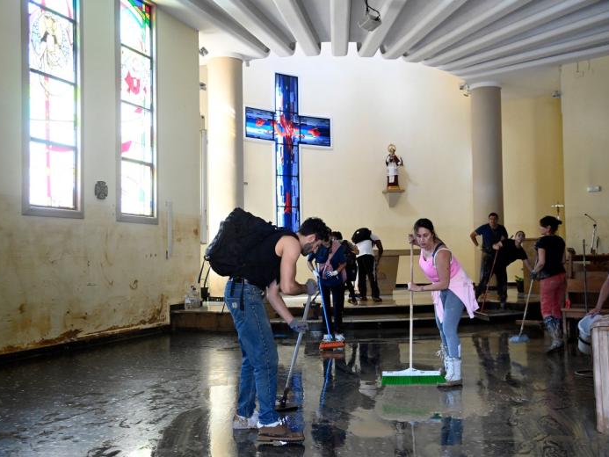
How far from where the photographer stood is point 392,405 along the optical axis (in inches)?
185

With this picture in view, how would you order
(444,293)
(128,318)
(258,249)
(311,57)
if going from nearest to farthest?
(258,249) → (444,293) → (128,318) → (311,57)

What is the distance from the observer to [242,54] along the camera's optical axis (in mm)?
12529

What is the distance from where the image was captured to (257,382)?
3.85 metres

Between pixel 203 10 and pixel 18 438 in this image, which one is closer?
pixel 18 438

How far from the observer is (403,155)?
16.7 m

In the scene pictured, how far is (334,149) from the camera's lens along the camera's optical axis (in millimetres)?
16330

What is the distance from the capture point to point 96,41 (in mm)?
8845

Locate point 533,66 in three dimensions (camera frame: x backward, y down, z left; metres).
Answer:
(-13.09, -3.47, -4.91)

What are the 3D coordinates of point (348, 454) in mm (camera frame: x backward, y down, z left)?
(-3493, 1293, -251)

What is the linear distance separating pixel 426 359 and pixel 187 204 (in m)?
5.64

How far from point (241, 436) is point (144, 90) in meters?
7.40

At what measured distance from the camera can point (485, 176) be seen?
48.6 feet

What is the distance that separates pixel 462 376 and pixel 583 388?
3.58ft

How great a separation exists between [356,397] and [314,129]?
38.7 ft

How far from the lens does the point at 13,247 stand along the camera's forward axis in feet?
24.0

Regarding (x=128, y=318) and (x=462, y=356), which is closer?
(x=462, y=356)

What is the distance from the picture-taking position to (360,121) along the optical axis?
16.6 metres

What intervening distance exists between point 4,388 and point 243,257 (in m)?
3.29

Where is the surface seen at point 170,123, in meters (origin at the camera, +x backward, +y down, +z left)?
(-10.56, -1.81, 2.31)

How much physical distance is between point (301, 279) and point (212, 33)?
21.3 ft

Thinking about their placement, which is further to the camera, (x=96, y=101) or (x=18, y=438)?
(x=96, y=101)

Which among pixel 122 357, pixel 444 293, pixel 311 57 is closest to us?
pixel 444 293
